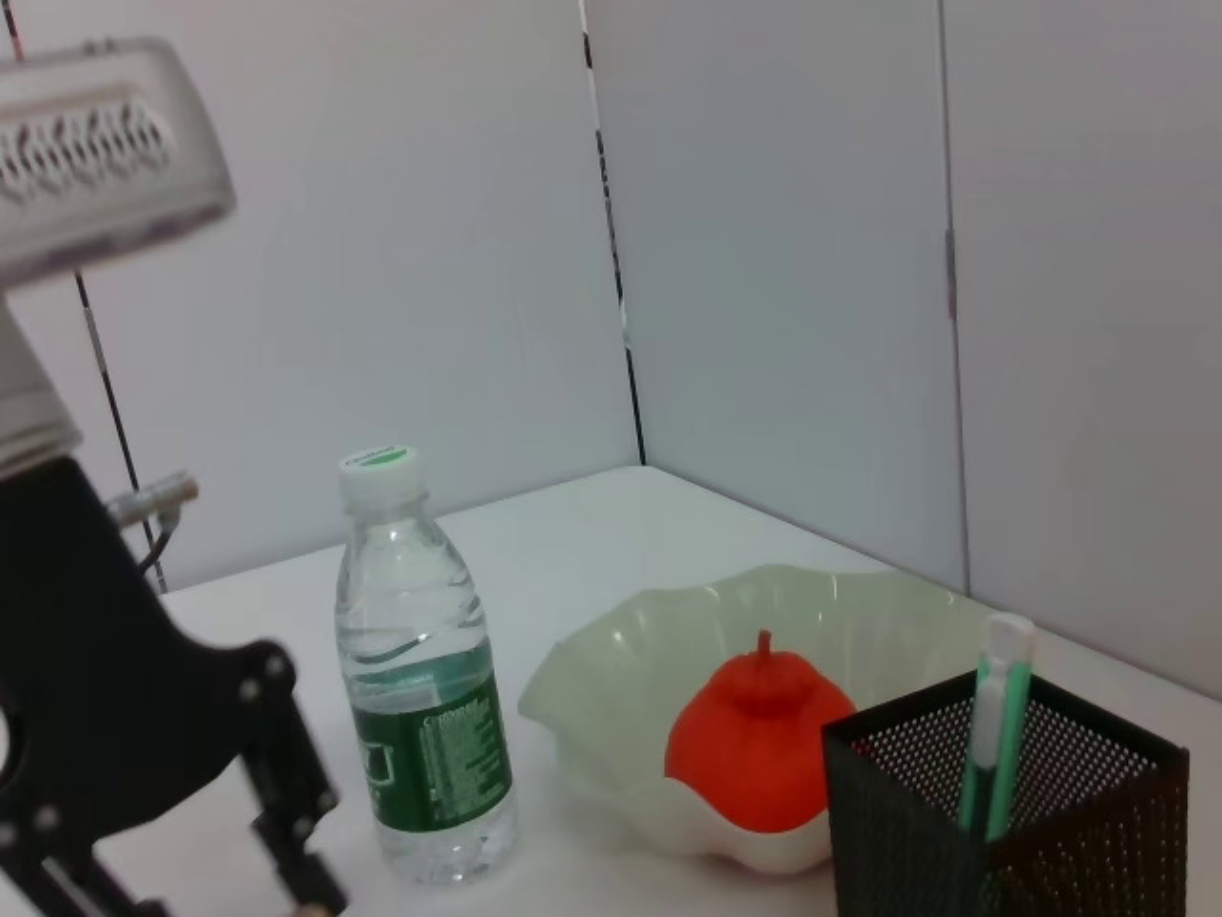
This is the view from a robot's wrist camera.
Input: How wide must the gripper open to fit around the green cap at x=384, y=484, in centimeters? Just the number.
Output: 3.1
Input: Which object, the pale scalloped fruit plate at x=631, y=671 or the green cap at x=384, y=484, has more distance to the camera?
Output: pale scalloped fruit plate
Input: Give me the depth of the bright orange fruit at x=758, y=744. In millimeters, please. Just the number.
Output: 451
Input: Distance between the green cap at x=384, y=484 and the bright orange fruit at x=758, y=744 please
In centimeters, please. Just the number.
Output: 17.6
